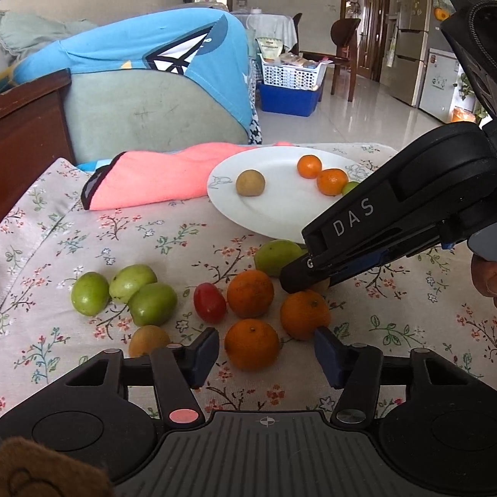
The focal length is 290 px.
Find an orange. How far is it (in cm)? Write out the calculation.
Location: (252, 344)
Edge pixels: (227, 354), (277, 334)
Span in the image = √((277 - 227)² + (354 - 334)²) = 54 px
True span ≈ 3.1 cm
Distance = focal length · true span / span in the image = 290 · 3.1 / 54 = 16.6 cm
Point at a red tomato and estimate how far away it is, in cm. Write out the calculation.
Location: (209, 302)
Edge pixels: (196, 312), (221, 295)
Span in the image = √((221 - 196)² + (312 - 295)²) = 30 px
True span ≈ 2.0 cm
Distance = focal length · true span / span in the image = 290 · 2.0 / 30 = 19.3 cm
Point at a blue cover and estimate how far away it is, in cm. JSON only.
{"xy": [196, 44], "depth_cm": 31.8}
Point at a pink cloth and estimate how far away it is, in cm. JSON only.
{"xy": [139, 178], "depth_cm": 29.2}
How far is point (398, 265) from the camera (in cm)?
23.4
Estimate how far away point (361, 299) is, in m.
0.207
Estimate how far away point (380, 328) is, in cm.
18.9
